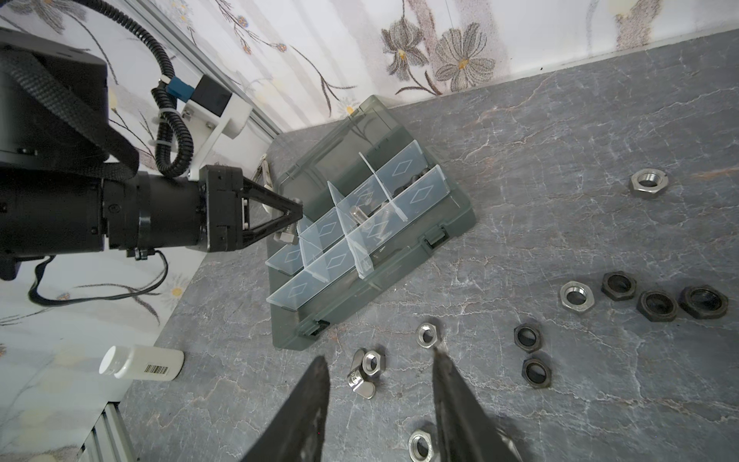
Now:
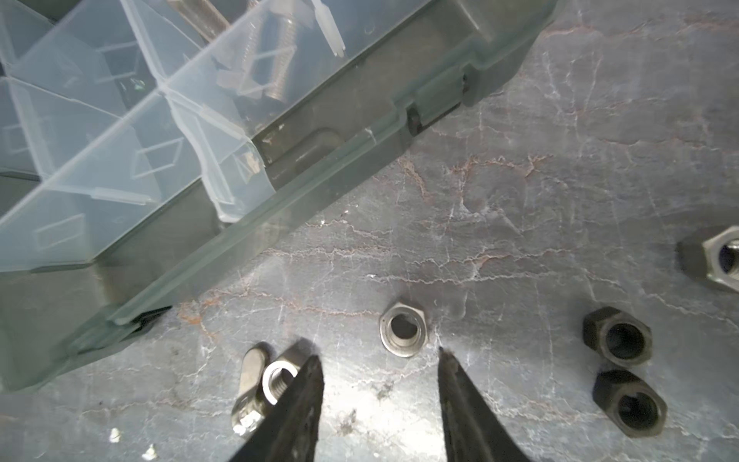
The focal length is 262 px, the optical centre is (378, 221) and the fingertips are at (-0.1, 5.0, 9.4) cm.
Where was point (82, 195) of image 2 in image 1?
[311, 274]
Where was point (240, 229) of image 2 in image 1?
[362, 283]
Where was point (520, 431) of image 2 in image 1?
[487, 396]
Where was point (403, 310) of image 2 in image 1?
[428, 329]
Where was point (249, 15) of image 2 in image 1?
[375, 214]
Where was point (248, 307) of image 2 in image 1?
[359, 330]
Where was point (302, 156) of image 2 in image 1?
[389, 260]
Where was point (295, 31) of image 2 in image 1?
[389, 215]
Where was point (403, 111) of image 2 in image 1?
[421, 240]
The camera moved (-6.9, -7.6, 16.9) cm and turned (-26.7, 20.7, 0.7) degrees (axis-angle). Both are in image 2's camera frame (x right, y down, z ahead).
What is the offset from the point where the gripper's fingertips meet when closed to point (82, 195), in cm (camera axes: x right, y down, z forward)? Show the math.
In image 1: (311, 274)
Lens distortion: small
Without the rotation = (311, 274) rotated by (26.7, -20.7, -0.7) degrees = (190, 148)
Shift in x = 190 - 82 = 108 px
Pixels from centre = 190 - 378 = -188 px
Depth = (focal length × move right - pixels from centre × move ahead) / shift = (262 × (-6.9) - (-188) × 16.9) / 108 = (-1807.8 - (-3177.2)) / 108 = 1369.4 / 108 = 12.7 cm
Right of the camera ≈ -14.5 cm
Down from the camera ≈ -1.2 cm
Offset = (right, down, depth) - fingertips = (-14.5, -1.2, 12.7) - (-0.1, 5.0, 9.4) = (-14.4, -6.2, 3.3) cm
Between the fingers? no
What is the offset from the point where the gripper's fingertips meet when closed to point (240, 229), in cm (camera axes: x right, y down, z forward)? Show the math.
In image 1: (362, 283)
Lens distortion: small, but non-square pixels can throw off triangulation
Depth ≈ 11.1 cm
Right of the camera = (x - centre x) × depth / focal length = (240 - 378) × 11.1 / 262 = -5.8 cm
Down from the camera = (y - centre y) × depth / focal length = (229 - 221) × 11.1 / 262 = 0.3 cm
Offset = (right, down, depth) - fingertips = (-5.8, 0.3, 11.1) - (-0.1, 5.0, 9.4) = (-5.7, -4.7, 1.7) cm
Between the fingers? no
